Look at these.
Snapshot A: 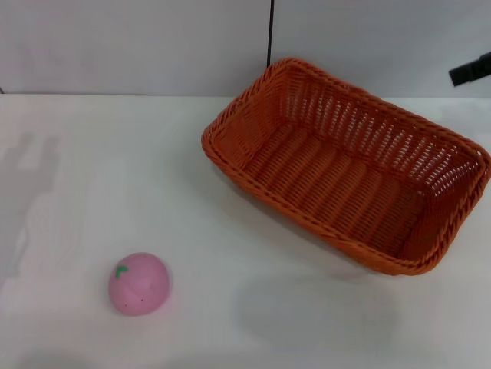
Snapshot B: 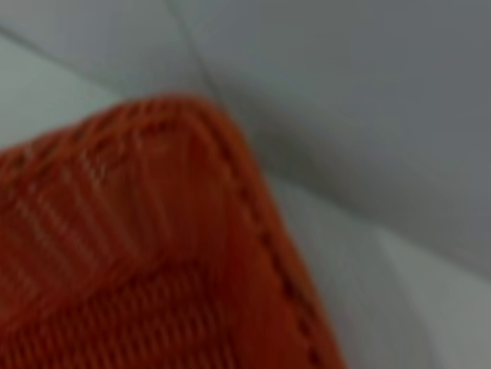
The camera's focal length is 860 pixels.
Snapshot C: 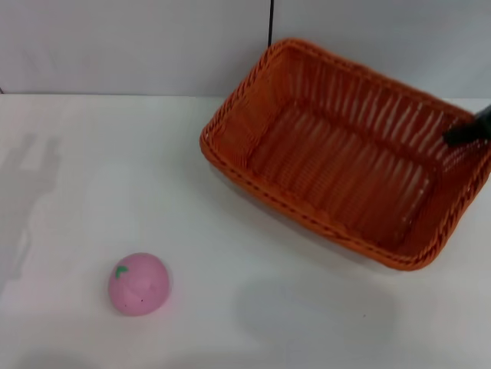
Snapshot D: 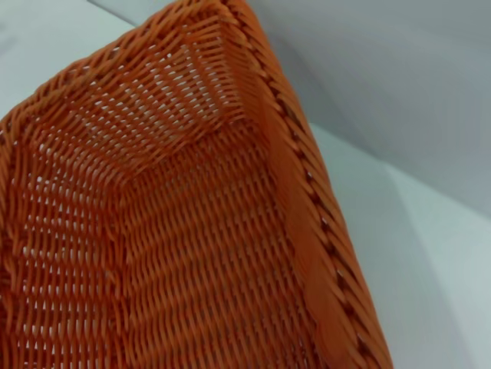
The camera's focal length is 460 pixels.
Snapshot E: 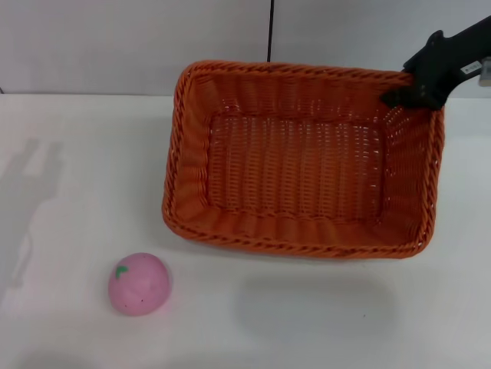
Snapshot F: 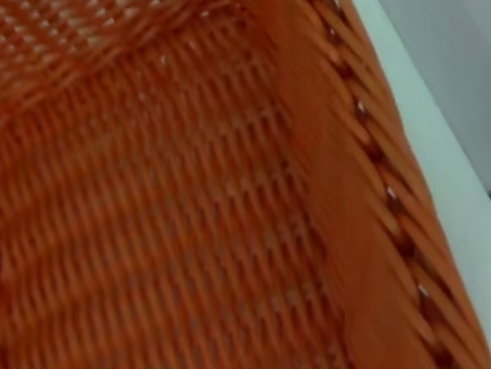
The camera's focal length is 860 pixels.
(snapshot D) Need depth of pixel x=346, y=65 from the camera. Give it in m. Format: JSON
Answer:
{"answer_m": 0.291}
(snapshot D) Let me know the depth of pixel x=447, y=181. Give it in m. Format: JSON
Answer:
{"answer_m": 0.316}
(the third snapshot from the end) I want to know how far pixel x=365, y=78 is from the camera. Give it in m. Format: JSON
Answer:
{"answer_m": 0.288}
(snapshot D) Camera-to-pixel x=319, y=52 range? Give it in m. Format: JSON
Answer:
{"answer_m": 0.299}
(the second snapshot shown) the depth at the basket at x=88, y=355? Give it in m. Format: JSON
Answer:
{"answer_m": 0.411}
